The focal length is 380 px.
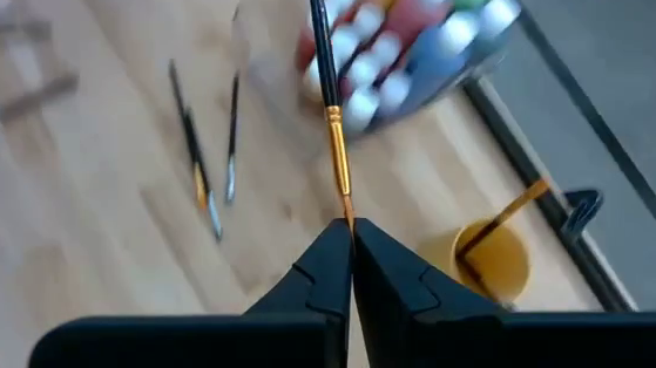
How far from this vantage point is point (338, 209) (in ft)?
1.459

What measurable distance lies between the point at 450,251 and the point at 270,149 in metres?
0.223

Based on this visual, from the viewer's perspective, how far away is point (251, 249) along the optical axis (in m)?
0.417

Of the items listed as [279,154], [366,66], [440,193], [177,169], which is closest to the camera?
[366,66]

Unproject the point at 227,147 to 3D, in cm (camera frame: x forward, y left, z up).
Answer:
(43.1, 11.4, 4.2)

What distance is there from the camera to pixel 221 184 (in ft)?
1.384

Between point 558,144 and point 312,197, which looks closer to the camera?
point 312,197

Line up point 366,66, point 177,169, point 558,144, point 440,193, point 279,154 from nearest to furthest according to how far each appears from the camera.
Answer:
point 366,66 → point 177,169 → point 279,154 → point 440,193 → point 558,144

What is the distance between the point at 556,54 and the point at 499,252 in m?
1.624

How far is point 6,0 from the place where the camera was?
1.359ft

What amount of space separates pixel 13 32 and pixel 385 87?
0.411 metres

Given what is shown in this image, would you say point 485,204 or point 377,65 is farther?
point 485,204

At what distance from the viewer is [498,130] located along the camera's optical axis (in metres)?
0.491

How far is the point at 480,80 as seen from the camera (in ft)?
1.633

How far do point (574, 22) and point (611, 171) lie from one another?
68.1 cm

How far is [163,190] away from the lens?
1.340 feet

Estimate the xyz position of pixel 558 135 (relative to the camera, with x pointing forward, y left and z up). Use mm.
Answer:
(1574, -945, 200)

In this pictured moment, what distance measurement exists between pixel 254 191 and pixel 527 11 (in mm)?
1733

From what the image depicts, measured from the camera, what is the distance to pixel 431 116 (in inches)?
19.31

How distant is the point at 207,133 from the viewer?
430mm

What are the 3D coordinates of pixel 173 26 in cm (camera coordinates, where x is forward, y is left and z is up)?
(44.6, 18.4, 18.8)

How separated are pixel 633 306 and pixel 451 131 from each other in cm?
32.0

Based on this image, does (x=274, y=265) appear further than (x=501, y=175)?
No
